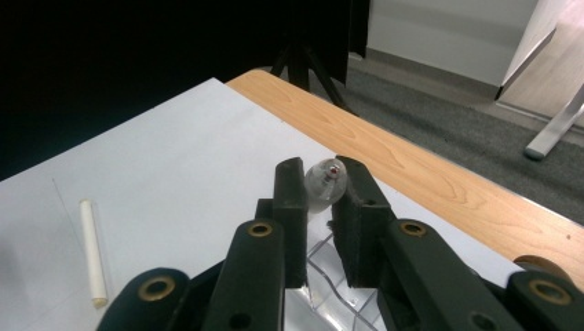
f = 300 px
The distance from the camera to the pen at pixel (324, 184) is 3.4 inches.
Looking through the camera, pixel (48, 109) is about 31.2 inches away.
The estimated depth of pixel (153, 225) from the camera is 13.5 inches.
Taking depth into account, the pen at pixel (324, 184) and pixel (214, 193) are 11.8 inches apart.
